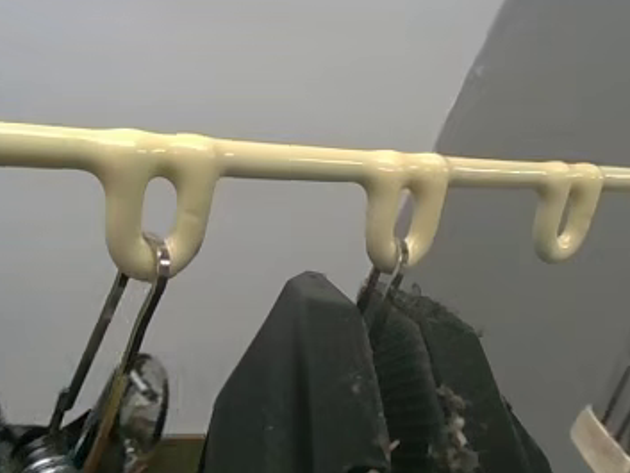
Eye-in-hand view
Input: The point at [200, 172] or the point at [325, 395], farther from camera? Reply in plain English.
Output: The farther one is the point at [200, 172].
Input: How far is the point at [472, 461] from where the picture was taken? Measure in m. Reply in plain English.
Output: Roughly 0.065 m.
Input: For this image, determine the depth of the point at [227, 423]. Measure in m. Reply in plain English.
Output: I'd say 0.073 m.
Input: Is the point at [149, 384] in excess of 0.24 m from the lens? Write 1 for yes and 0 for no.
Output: 0
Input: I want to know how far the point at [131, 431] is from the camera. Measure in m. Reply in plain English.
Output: 0.104 m.
